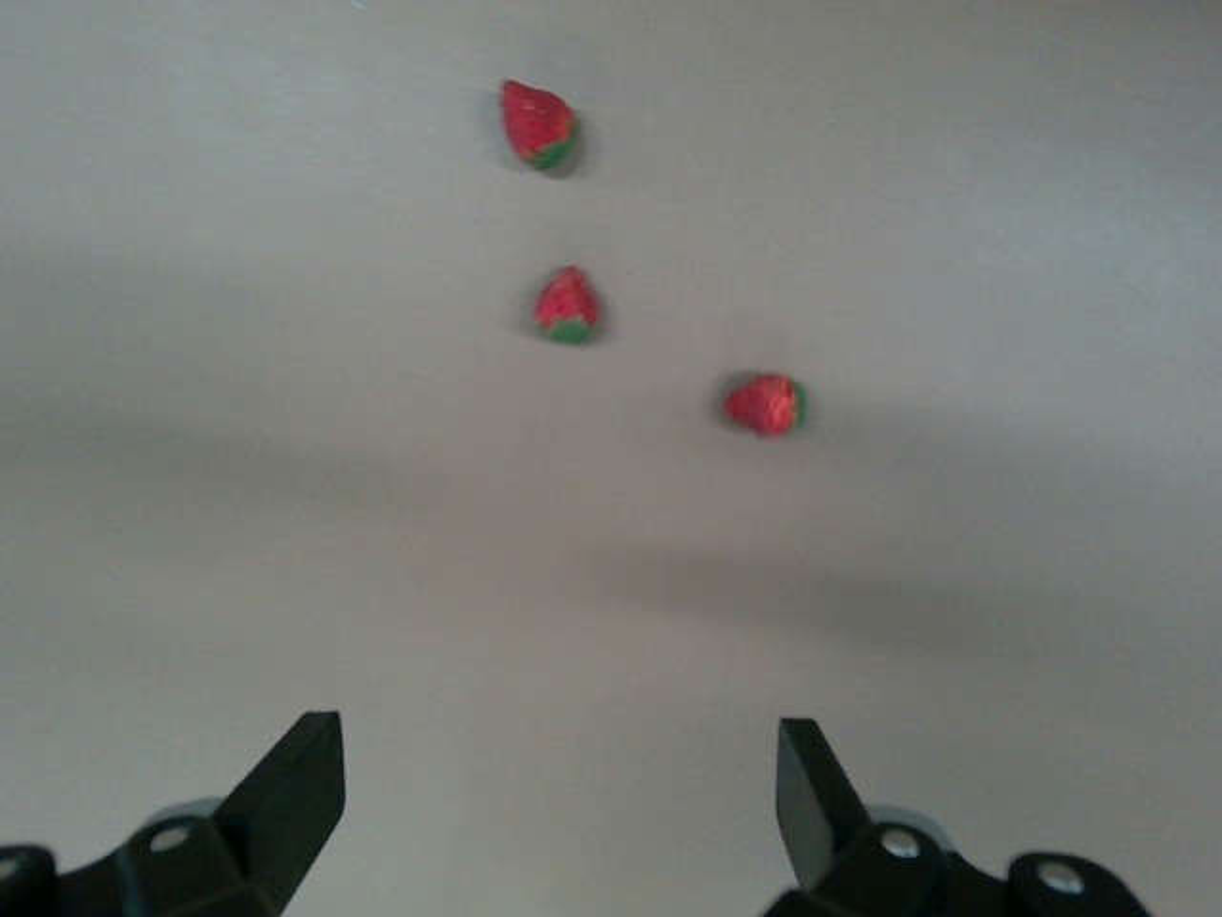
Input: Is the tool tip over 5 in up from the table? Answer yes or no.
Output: Yes.
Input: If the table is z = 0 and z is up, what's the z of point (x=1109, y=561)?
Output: Around 0.0 in.
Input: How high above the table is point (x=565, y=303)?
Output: Around 0.9 in.
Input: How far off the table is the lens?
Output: Around 14.8 in.
